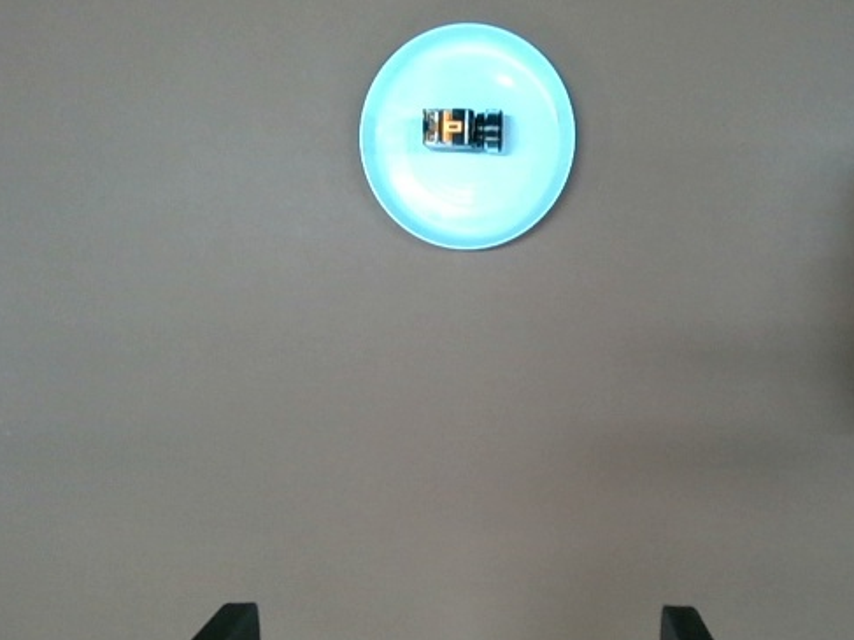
Question: Determine the physical width of the light blue plate at (460, 202). Report lengths in centimetres. Return JSON.
Answer: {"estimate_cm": 18.5}

